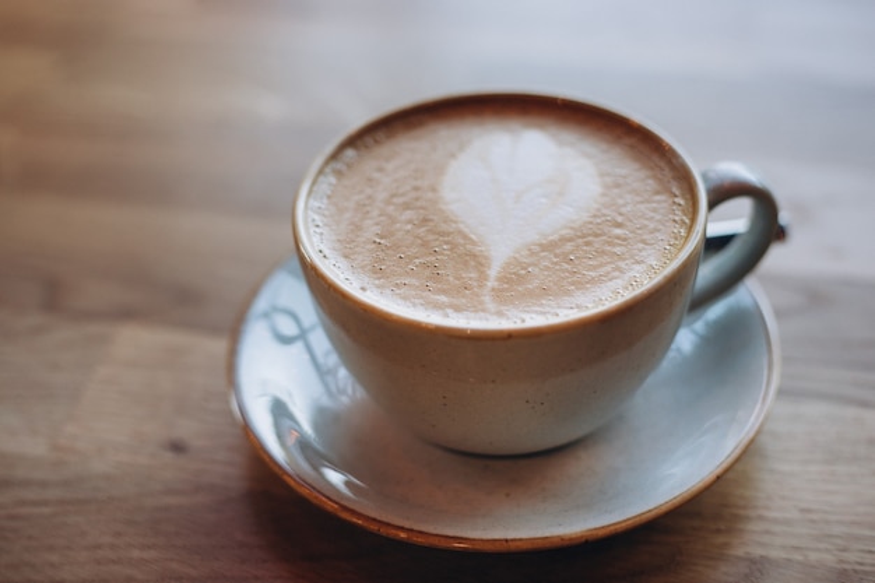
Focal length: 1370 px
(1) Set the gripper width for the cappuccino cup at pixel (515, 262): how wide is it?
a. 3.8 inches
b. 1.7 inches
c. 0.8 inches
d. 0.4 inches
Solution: a
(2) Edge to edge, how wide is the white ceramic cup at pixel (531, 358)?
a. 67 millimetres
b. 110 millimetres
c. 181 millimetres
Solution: b
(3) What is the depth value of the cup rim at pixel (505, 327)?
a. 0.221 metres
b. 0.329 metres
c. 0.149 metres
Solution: b
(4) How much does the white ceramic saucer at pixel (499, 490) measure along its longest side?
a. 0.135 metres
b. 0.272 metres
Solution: a
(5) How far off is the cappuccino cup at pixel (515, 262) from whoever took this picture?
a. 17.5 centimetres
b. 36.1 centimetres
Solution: b
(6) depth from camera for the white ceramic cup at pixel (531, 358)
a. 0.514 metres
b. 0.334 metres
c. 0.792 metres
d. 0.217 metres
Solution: b
